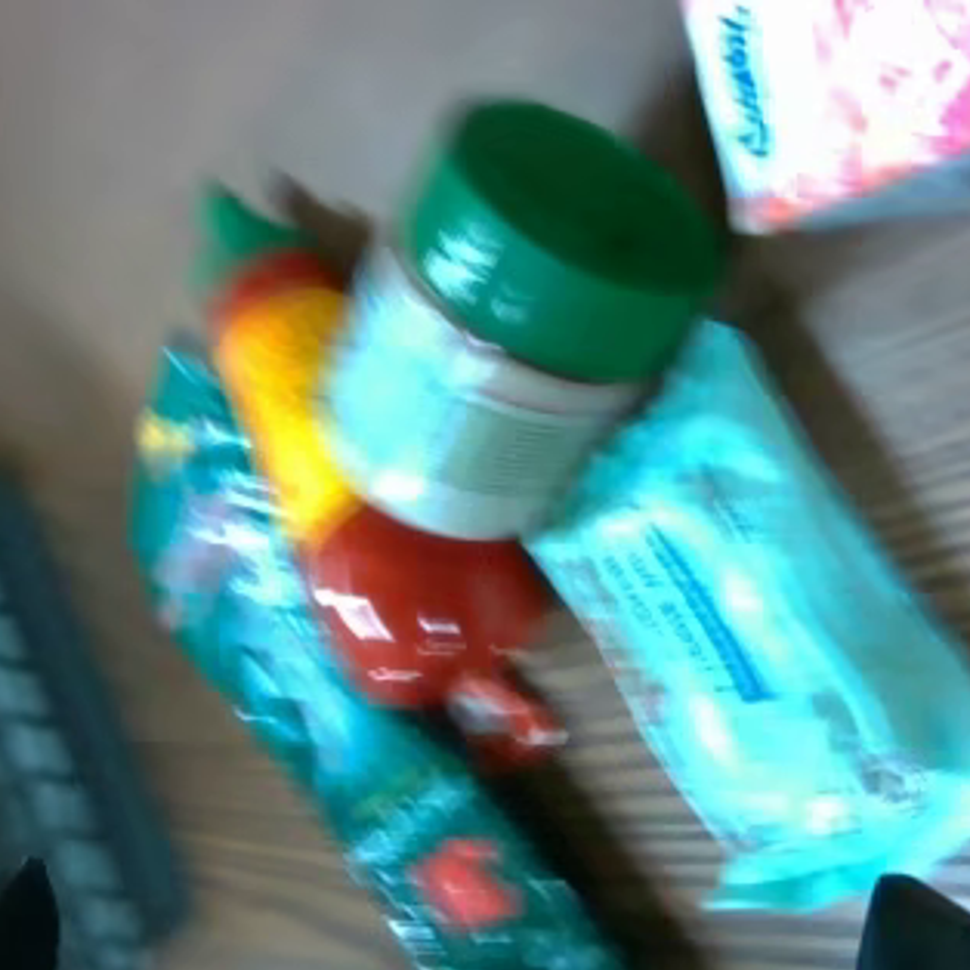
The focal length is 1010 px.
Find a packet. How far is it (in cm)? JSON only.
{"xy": [826, 727], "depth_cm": 20.6}
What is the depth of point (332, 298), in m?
0.301
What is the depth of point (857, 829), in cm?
20.9
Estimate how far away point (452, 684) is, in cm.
28.3
